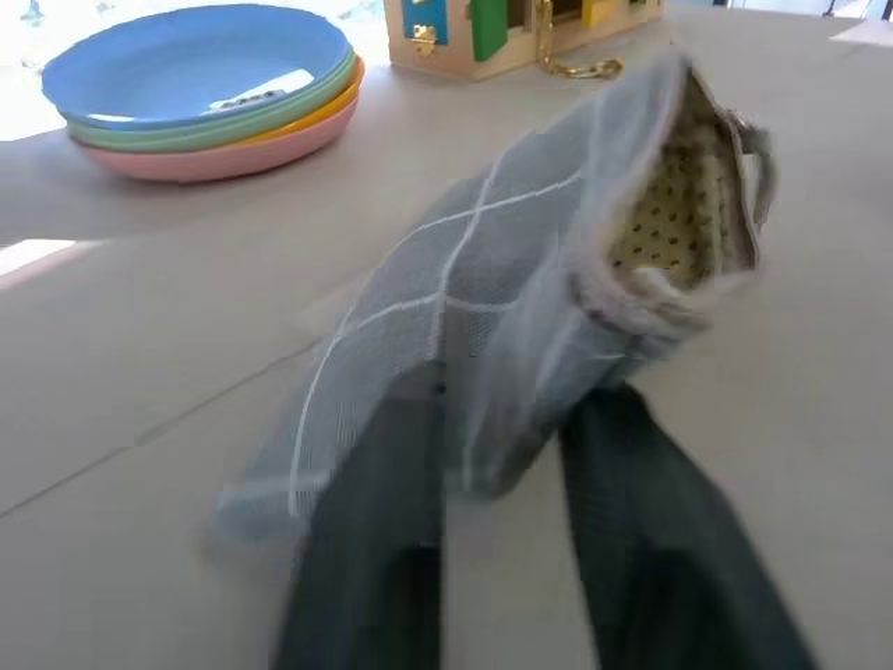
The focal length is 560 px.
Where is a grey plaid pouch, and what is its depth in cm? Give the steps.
Position in the image: (500, 279)
Edges: (238, 537), (742, 122)
Size in pixels = √((742 − 238)² + (537 − 122)²) = 653 px
True size ≈ 15.0 cm
Distance = focal length × true size ÷ size in pixels = 560 × 15.0 ÷ 653 = 12.9 cm
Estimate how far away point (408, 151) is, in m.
0.349
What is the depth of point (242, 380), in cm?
19.7
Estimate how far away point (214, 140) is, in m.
0.312
